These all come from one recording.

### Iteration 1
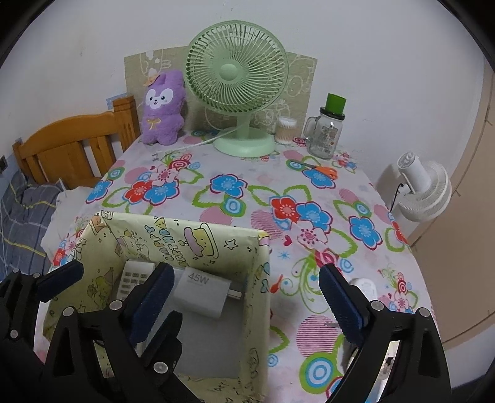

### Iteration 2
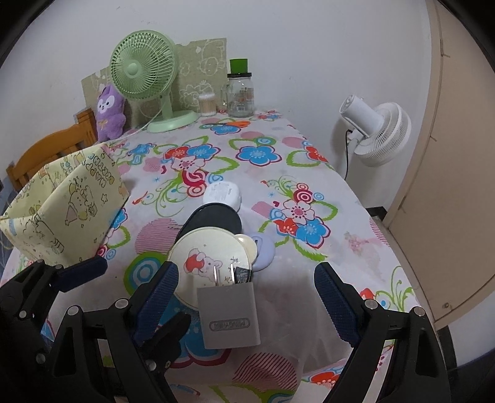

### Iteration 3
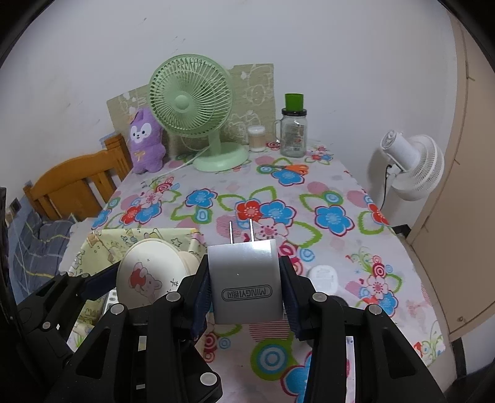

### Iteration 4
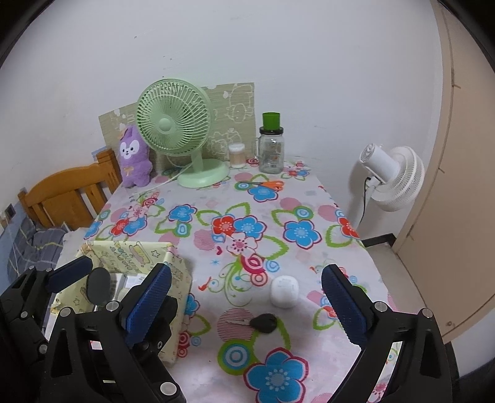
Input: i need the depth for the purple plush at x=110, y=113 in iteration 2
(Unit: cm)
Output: 46.4
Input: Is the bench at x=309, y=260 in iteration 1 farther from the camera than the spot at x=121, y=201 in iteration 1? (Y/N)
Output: N.
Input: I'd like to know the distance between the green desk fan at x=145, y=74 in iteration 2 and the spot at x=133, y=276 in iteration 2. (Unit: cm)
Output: 46.2
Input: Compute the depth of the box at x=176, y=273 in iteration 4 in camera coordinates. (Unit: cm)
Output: 24.8
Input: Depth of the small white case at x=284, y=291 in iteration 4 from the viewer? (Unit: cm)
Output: 26.5
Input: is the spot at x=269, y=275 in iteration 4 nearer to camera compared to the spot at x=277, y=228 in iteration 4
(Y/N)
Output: Y.
